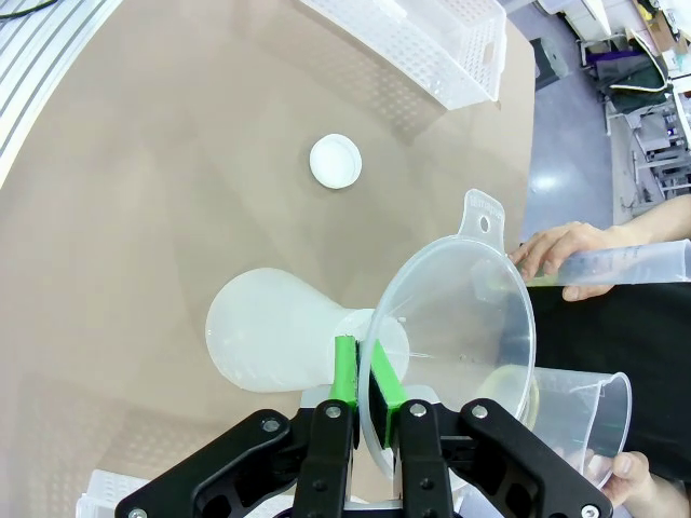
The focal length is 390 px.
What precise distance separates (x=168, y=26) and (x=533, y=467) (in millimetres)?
410

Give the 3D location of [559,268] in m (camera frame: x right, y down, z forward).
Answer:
(0.225, 0.002, 0.377)

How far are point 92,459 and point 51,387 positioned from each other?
0.217ft

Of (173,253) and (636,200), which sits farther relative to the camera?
(636,200)

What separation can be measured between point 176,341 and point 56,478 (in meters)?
0.165

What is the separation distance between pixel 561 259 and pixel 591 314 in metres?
0.136

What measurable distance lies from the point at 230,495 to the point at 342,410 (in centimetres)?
3.8

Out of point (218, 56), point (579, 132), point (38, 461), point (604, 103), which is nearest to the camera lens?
point (38, 461)

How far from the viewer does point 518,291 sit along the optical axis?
0.556 ft

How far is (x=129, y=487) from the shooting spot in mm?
241

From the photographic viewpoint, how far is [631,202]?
3412mm

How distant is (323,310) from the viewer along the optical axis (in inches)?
14.26

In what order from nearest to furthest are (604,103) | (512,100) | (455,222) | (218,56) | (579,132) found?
(218,56) → (455,222) → (512,100) → (579,132) → (604,103)

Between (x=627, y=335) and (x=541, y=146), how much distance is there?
225.5 centimetres

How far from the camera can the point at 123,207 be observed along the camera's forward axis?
0.901 feet

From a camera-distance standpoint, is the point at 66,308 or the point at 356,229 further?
the point at 356,229

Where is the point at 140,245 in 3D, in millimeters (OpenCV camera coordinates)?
(-164, -16, 281)

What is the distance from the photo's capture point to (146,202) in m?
0.285

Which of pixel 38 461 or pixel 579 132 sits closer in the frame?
pixel 38 461

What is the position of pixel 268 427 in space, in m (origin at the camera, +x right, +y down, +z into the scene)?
(-0.021, 0.042, 0.094)

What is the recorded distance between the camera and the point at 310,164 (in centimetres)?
36.7

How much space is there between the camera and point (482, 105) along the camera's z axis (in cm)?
52.2

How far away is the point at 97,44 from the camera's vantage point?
10.18 inches
